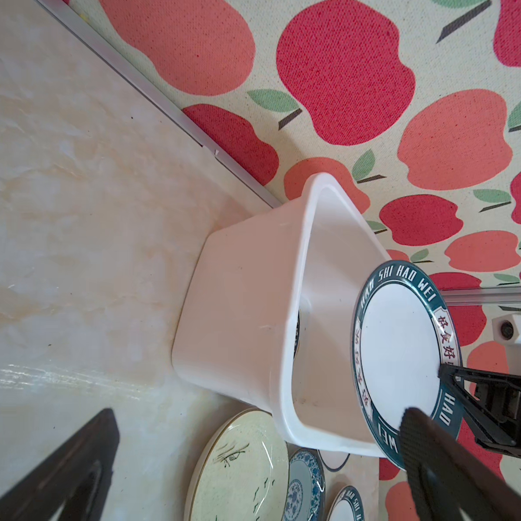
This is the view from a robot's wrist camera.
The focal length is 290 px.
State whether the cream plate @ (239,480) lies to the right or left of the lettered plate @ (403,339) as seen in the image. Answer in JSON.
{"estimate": "left"}
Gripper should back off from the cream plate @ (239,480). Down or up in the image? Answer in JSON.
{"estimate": "up"}
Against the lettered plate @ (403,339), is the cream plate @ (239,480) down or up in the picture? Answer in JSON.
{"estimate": "down"}
